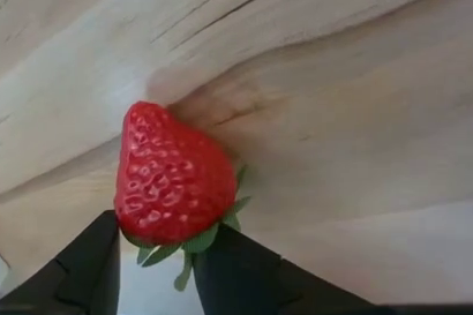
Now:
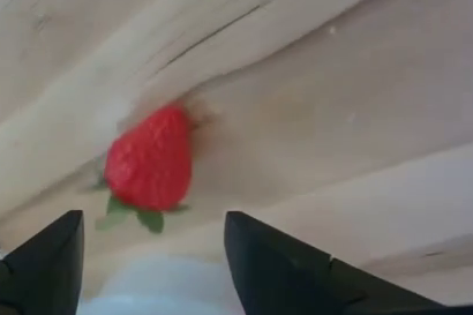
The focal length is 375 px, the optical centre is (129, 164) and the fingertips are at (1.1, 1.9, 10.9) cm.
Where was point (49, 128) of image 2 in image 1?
[39, 103]
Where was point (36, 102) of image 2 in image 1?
[22, 67]
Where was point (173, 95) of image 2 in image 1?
[209, 71]
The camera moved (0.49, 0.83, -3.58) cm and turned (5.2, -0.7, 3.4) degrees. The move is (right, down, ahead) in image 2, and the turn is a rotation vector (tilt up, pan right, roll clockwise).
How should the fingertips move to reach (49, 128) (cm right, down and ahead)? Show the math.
Same point in image 1: (39, 103)
Lens distortion: small
Corrected for the turn = (39, 103) rotated by (-5.2, 0.7, -3.4) degrees = (42, 143)
Parallax in y = 143 - 128 = 15 px
Pixels from centre = 143 - 164 = -21 px
Depth = (focal length * move down - pixels from centre * move ahead) / parallax = (375 * 0.83 - (-21) * (-3.58)) / 15 = (311.25 - 75.18) / 15 = 236.07 / 15 = 15.7 cm
Right of the camera = (x - centre x) * depth / focal length = (49 - 129) * 15.7 / 375 = -3.3 cm
Down from the camera = (y - centre y) * depth / focal length = (128 - 164) * 15.7 / 375 = -1.5 cm
From the fingertips = (right, down, depth) - fingertips = (-3.3, -1.5, 15.7) - (1.1, 1.9, 10.9) = (-4.4, -3.4, 4.8) cm
Would the fingertips close on that exact spot? no
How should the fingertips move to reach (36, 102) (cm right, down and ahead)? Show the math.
Same point in image 1: (22, 67)
Lens distortion: small
Corrected for the turn = (22, 67) rotated by (-5.2, 0.7, -3.4) degrees = (24, 109)
Parallax in x = 24 - 36 = -12 px
Pixels from centre = 24 - 129 = -105 px
Depth = (focal length * move right - pixels from centre * move ahead) / parallax = (375 * 0.49 - (-105) * (-3.58)) / (-12) = (183.75 - 375.9) / (-12) = -192.15 / (-12) = 16.0 cm
Right of the camera = (x - centre x) * depth / focal length = (36 - 129) * 16.0 / 375 = -4.0 cm
Down from the camera = (y - centre y) * depth / focal length = (102 - 164) * 16.0 / 375 = -2.6 cm
From the fingertips = (right, down, depth) - fingertips = (-4.0, -2.6, 16.0) - (1.1, 1.9, 10.9) = (-5.1, -4.5, 5.1) cm
Would the fingertips close on that exact spot? no
